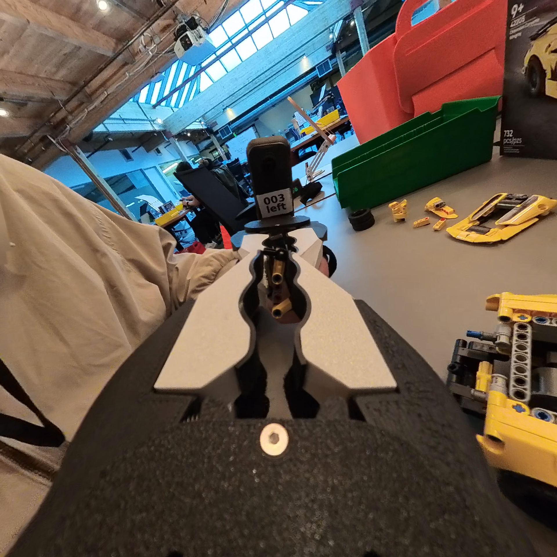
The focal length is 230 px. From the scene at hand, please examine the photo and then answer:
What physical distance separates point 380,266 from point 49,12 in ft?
17.148

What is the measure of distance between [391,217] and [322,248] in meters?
0.328

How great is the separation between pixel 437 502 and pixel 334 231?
0.505 m

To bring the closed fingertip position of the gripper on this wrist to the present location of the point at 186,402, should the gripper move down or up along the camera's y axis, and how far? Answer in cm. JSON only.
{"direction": "down", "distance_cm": 4.7}

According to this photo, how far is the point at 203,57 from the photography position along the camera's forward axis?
4.044m

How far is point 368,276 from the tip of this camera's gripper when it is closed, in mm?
226

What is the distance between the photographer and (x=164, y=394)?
0.063 metres

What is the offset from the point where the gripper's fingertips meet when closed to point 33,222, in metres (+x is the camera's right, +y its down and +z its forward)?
(-0.259, -0.044, 0.095)

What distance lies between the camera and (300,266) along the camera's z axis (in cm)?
11.7

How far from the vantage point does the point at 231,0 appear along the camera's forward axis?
12.412 ft

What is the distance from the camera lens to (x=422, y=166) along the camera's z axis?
0.457 metres

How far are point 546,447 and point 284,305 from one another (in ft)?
0.451

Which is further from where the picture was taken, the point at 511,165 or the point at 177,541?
the point at 511,165

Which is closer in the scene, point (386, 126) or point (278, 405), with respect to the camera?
point (278, 405)

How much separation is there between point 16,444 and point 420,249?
0.474 meters

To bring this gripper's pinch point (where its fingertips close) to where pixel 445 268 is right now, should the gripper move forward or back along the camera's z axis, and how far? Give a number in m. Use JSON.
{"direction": "forward", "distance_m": 0.132}

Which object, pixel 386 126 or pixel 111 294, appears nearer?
pixel 111 294

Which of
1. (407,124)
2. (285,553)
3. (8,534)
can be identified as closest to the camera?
(285,553)

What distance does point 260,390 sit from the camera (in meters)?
0.262

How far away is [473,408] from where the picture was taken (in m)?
0.149

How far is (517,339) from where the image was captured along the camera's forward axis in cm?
14.4

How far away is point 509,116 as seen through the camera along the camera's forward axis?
389 millimetres

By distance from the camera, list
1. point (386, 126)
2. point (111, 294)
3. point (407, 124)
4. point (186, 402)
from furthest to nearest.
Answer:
1. point (386, 126)
2. point (407, 124)
3. point (111, 294)
4. point (186, 402)

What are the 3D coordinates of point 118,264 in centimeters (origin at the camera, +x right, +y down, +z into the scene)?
(-21.6, -1.9, 31.5)

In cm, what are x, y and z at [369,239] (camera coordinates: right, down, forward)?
(16.4, -7.0, 42.0)

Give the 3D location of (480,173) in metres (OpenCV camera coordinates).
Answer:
(0.366, -0.189, 0.423)

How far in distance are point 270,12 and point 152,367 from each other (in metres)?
7.351
